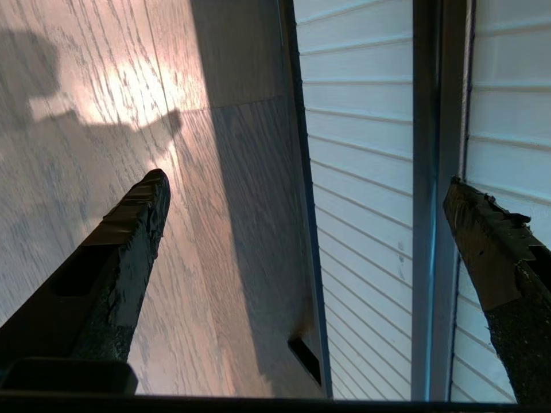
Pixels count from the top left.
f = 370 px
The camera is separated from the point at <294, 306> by 50.4 centimeters.
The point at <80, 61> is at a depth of 32.6 centimeters.
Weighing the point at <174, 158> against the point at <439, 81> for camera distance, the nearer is the point at <439, 81>.
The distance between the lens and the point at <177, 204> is 39.8 centimeters.
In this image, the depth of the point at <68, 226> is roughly 35.7 centimeters.
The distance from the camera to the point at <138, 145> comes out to 36.5 centimeters.
